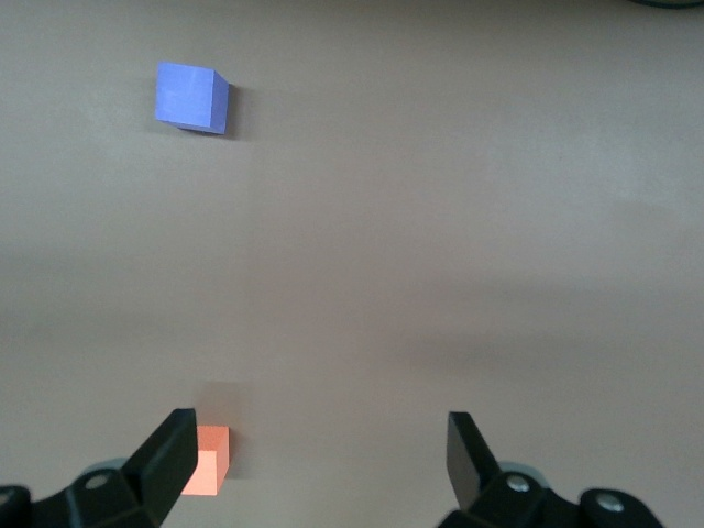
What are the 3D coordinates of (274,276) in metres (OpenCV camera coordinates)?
(-0.104, 0.014, 0.552)

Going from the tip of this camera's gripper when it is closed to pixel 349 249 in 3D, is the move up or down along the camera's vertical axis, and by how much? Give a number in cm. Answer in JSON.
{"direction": "up", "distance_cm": 8.1}

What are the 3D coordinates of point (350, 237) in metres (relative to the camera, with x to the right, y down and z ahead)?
(-0.006, -0.037, 0.546)

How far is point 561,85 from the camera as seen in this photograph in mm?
523

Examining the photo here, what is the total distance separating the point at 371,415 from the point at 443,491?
0.163 meters

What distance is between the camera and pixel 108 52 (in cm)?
49.8

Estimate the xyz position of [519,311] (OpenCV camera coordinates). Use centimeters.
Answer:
(22.2, 6.2, 57.2)

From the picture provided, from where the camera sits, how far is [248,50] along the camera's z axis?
50.3cm

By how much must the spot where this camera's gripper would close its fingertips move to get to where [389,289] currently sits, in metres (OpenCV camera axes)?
(0.057, -0.028, 0.396)

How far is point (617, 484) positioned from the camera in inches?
24.54

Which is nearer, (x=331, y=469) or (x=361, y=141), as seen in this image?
(x=361, y=141)

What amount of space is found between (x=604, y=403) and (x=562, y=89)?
0.432 meters

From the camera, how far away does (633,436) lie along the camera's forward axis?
2.002ft

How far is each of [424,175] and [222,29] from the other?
29.7cm

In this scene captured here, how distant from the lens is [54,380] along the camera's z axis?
0.565 m

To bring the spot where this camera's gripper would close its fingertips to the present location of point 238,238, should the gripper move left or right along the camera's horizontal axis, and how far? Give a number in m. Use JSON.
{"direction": "left", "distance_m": 0.138}

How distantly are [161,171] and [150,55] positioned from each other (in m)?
0.134

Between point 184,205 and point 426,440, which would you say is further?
point 426,440

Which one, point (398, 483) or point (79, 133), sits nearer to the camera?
point (79, 133)

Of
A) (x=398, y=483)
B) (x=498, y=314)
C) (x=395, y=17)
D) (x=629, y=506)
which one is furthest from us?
(x=398, y=483)

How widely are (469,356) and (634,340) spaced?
232 millimetres

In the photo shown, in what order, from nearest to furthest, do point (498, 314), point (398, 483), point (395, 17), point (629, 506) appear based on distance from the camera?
point (629, 506), point (395, 17), point (498, 314), point (398, 483)

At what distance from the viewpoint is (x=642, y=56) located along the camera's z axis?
20.50 inches

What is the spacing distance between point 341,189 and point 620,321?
1.383 feet

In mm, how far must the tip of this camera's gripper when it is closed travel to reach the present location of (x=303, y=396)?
439

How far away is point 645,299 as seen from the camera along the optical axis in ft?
1.887

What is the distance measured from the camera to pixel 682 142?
0.540 m
